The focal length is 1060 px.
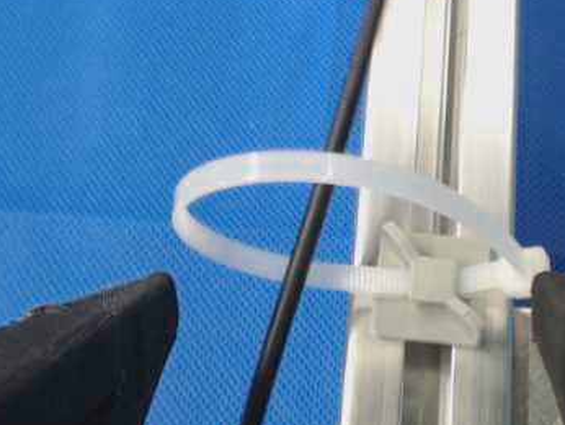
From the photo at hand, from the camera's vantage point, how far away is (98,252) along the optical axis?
0.230 meters

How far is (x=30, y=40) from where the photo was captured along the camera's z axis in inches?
10.03

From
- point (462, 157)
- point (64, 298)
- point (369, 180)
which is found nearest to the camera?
point (369, 180)

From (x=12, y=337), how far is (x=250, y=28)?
15.1 cm

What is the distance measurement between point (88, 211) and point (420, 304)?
85 millimetres

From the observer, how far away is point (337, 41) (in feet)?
0.809

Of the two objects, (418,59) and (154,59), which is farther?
(154,59)

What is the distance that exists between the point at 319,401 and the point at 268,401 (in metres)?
0.010

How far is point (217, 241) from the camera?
173mm

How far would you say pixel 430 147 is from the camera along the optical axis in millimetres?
205

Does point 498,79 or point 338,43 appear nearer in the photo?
point 498,79

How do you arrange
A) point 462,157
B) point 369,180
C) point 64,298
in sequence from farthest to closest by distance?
point 64,298 → point 462,157 → point 369,180

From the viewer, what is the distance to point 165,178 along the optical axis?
0.236 metres

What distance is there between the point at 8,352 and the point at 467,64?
0.129 m

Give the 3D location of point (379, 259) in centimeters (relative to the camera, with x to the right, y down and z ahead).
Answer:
(1.7, 0.8, 18.8)

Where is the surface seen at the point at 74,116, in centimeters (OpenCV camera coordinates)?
(-4.7, -2.1, 24.5)

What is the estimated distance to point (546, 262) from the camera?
0.578ft

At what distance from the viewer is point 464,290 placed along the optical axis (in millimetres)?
182

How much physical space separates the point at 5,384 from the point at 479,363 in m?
0.105

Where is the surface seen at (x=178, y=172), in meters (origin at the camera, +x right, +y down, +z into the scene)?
(-0.023, -0.009, 0.236)

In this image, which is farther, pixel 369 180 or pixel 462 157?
pixel 462 157

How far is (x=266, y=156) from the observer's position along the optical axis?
145mm

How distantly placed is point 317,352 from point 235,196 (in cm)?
4.0
